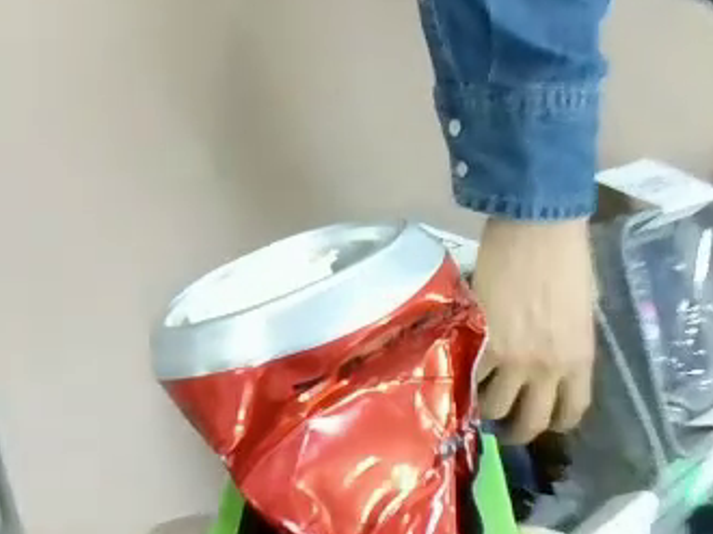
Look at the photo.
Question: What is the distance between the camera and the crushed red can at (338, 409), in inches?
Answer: 4.3

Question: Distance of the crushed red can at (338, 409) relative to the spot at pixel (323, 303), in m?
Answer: 0.015

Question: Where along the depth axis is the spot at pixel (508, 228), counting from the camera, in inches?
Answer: 17.6

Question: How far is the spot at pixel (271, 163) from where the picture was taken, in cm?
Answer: 58.4

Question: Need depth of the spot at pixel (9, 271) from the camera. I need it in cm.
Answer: 45.0

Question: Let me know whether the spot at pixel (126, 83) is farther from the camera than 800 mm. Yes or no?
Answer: no

